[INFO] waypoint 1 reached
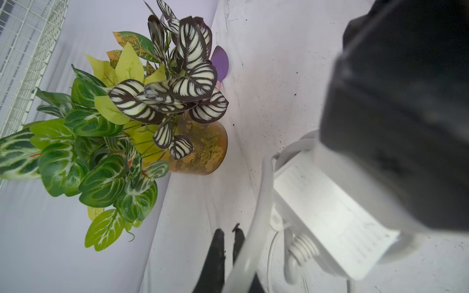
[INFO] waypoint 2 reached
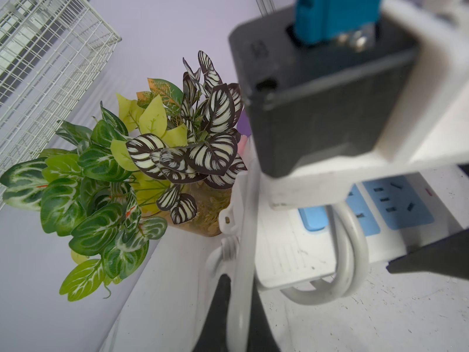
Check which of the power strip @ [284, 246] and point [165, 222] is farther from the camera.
point [165, 222]
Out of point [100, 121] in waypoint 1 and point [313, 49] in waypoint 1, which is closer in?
point [100, 121] in waypoint 1
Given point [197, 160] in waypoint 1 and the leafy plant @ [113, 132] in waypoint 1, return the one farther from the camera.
point [197, 160] in waypoint 1
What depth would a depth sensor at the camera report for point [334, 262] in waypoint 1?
7.9 centimeters
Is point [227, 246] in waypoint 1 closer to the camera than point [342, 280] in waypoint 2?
no
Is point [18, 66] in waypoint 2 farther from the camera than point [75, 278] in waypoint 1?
no
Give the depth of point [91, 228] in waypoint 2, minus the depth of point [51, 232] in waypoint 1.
-12.1 centimeters
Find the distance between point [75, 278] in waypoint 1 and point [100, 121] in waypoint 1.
39.1 centimeters
